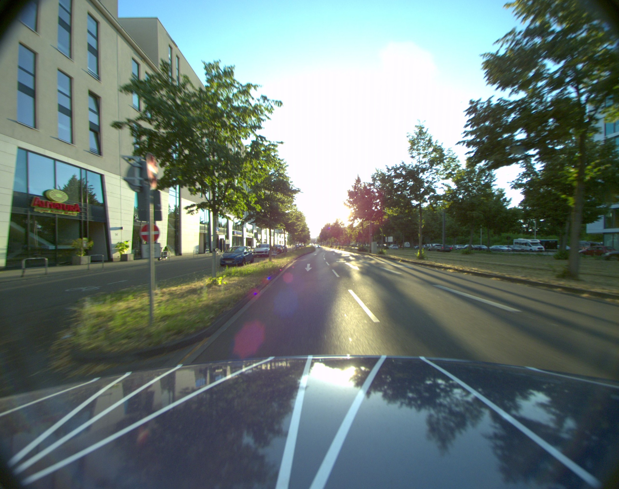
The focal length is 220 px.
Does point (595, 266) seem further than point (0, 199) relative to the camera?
Yes

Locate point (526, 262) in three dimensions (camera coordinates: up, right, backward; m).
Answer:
(-1.18, 16.76, -16.90)

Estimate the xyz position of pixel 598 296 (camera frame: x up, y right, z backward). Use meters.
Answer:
(-1.27, 7.40, -5.59)

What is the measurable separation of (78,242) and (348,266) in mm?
18759

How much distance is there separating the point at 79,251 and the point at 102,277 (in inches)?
289

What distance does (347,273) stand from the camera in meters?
11.9

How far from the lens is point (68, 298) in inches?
285

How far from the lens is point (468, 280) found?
9.11 m

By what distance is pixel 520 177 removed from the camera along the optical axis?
18582 mm

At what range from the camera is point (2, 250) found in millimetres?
11408

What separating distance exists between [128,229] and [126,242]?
1501 mm

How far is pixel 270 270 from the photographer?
11.0 m

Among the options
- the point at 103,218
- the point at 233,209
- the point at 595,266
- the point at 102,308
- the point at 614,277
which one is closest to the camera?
the point at 102,308

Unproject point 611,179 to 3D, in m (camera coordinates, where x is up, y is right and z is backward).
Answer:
(4.43, 19.80, -14.32)

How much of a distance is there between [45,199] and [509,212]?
52.8m

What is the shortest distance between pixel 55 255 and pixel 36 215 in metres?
2.53

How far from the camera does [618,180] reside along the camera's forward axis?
14118 mm

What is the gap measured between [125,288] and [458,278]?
14.0m

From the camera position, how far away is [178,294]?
671 cm

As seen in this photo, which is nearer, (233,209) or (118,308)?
(118,308)

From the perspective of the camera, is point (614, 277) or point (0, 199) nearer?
point (614, 277)

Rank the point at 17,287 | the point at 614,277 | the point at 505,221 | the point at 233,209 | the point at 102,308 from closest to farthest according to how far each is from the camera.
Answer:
the point at 102,308
the point at 233,209
the point at 17,287
the point at 614,277
the point at 505,221

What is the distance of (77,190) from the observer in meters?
15.5
